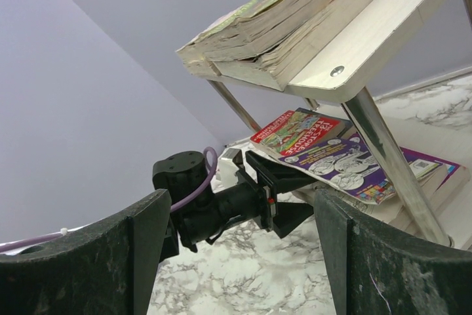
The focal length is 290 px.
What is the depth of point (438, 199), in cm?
36.1
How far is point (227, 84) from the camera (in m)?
0.927
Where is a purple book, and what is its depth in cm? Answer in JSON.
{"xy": [337, 161], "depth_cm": 45.0}
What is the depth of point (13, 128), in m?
0.700
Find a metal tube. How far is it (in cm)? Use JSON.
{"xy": [362, 109], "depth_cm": 23.3}
